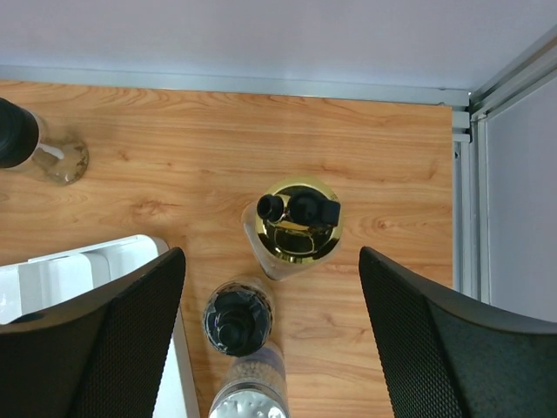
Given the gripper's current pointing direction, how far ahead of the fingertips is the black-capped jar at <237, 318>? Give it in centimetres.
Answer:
1.9 centimetres
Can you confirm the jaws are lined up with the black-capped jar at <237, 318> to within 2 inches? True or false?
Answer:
False
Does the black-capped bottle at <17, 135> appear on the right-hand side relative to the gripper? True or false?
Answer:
False
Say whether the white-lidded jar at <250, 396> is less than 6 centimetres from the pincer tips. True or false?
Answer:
False
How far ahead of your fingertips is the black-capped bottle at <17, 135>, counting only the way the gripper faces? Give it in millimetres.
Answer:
162 millimetres
